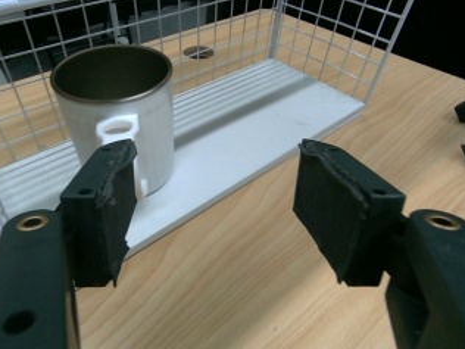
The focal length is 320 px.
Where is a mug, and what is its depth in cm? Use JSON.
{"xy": [111, 80], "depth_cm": 26.7}
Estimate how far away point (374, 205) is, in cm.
7.4
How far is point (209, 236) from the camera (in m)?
0.266
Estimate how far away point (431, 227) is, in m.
0.067
